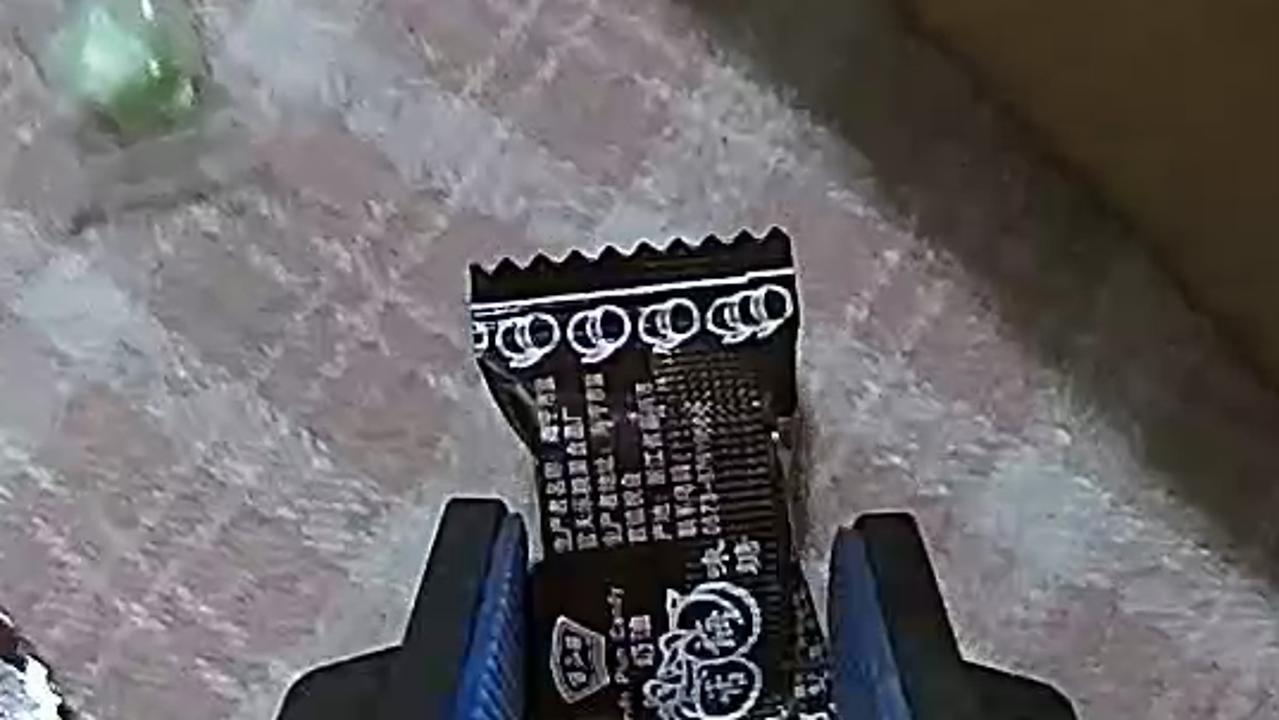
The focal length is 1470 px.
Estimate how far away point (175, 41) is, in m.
0.157
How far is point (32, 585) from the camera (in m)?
0.143
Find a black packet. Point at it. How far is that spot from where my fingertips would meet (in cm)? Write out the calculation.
Where the fingertips would meet: pixel (672, 584), depth ≈ 12.9 cm
Black packet: pixel (668, 559), depth ≈ 11.7 cm
Ahead = object depth - fingertip depth = 11.7 - 12.9 = -1.2 cm
Right of the fingertips ≈ -0.1 cm
Down from the fingertips ≈ -0.6 cm
Total distance = √(ahead² + right² + down²) = √((-1.2)² + (-0.1)² + (-0.6)²) = 1.3 cm
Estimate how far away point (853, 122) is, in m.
0.155
